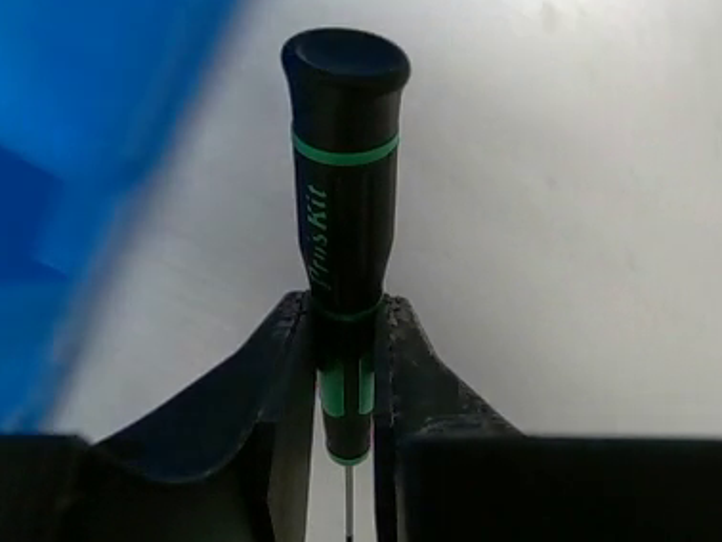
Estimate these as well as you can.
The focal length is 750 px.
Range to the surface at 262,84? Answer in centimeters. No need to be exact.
about 24 cm
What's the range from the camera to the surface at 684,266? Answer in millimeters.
about 255 mm
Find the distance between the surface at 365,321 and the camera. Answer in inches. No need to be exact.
about 5 in
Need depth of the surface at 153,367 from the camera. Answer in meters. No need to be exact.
about 0.29 m
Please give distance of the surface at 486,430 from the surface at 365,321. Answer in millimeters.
about 56 mm
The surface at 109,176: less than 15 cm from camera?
nope
